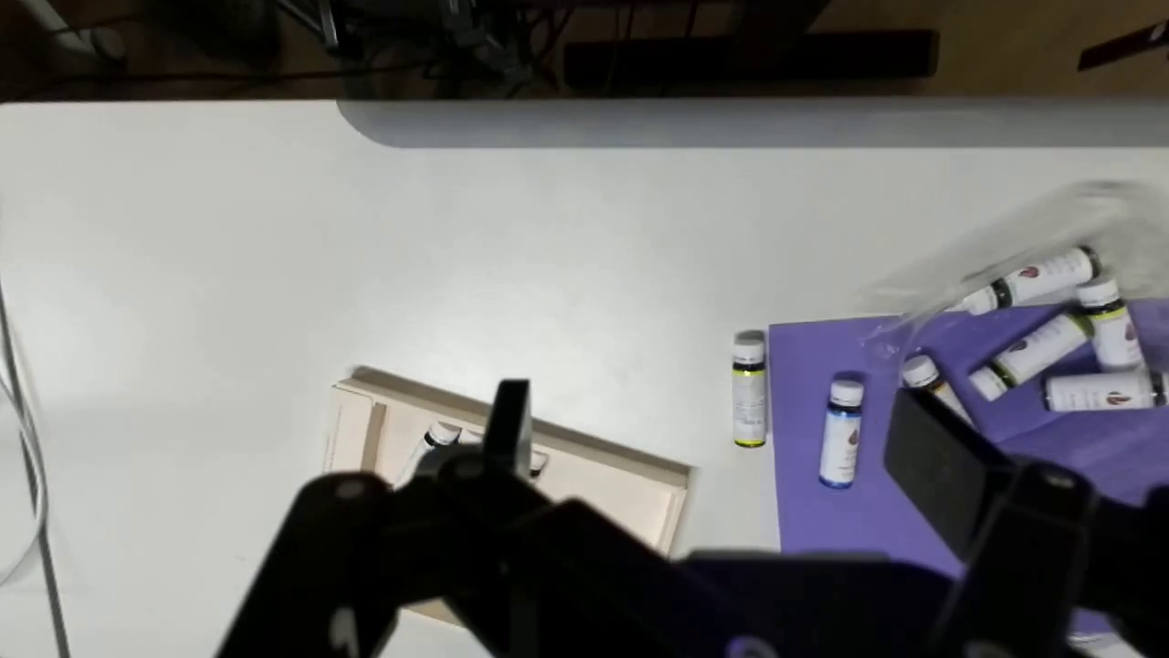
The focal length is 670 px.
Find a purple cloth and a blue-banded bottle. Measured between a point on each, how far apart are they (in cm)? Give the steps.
Purple cloth: pixel (809, 525), depth ≈ 52.3 cm
Blue-banded bottle: pixel (839, 437), depth ≈ 48.1 cm
Offset in the image plane ≈ 7.6 cm
Depth offset = 52.3 − 48.1 = 4.2 cm
Total distance = √(offset in the image plane² + depth offset²) = √(7.6² + 4.2²) = 8.7 cm
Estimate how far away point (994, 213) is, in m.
0.457
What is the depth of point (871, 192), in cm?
46.5
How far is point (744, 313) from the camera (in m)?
0.494
